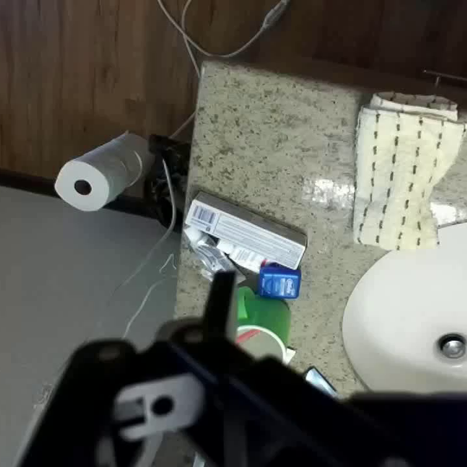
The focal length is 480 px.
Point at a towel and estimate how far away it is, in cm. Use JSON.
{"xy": [410, 130], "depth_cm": 47.4}
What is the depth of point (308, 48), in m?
1.28
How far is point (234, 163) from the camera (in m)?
0.56
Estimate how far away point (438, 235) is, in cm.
56.2
